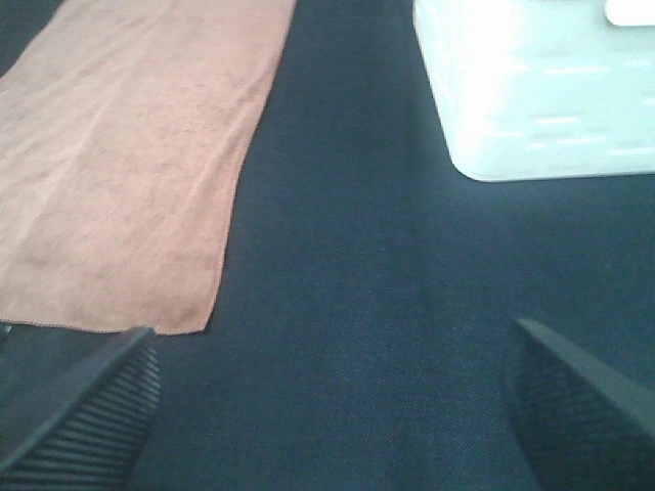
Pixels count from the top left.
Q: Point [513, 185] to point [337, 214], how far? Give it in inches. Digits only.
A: 6.2
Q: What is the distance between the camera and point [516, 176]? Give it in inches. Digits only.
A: 17.4
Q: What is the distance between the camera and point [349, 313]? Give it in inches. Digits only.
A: 15.4
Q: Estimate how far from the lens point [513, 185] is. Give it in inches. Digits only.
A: 17.8
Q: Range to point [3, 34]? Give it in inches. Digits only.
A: 25.9
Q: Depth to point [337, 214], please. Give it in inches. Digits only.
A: 17.8
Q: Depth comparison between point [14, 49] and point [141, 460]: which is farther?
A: point [14, 49]
